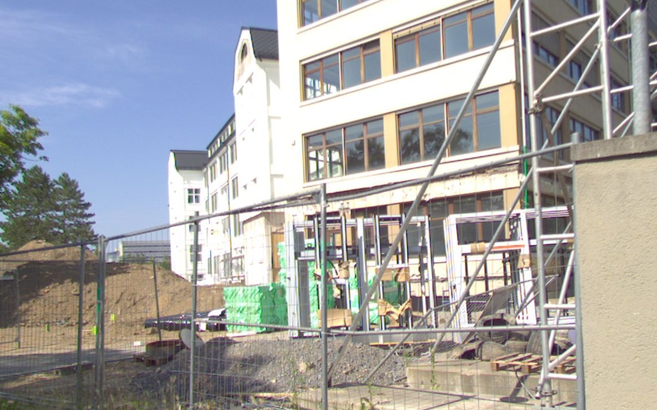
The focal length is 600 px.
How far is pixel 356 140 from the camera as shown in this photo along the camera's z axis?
29984 mm

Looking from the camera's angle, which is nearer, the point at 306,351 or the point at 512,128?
the point at 306,351

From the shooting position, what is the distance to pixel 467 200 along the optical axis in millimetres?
26512

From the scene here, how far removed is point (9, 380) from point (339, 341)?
5.58 m

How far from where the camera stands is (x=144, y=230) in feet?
19.2

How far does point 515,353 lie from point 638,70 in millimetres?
4663

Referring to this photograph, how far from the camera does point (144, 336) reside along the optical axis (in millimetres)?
17915

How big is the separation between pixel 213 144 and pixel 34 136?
54.2 metres

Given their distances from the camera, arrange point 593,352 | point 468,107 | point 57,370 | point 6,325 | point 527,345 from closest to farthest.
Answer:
1. point 468,107
2. point 527,345
3. point 593,352
4. point 57,370
5. point 6,325

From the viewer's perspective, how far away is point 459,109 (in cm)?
477

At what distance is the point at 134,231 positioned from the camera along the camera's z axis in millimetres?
5988

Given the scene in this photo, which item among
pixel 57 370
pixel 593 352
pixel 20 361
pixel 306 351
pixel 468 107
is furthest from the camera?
pixel 20 361

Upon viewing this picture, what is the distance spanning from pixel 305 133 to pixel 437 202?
8.67m

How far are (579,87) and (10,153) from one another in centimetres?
2354

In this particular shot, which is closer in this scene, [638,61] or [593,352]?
[638,61]

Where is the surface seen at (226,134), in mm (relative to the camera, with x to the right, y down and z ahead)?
(-11760, -7866, 71615)

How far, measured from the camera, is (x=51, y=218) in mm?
80623

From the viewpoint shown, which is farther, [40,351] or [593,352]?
[40,351]

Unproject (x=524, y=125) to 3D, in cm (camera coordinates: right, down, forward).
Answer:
(797, -309, 2460)

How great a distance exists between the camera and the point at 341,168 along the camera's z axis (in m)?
36.4

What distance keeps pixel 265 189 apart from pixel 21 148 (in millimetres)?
20354

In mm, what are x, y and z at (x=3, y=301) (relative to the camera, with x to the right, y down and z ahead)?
(-12668, 3684, 23664)

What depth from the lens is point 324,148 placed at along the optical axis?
31.4 meters
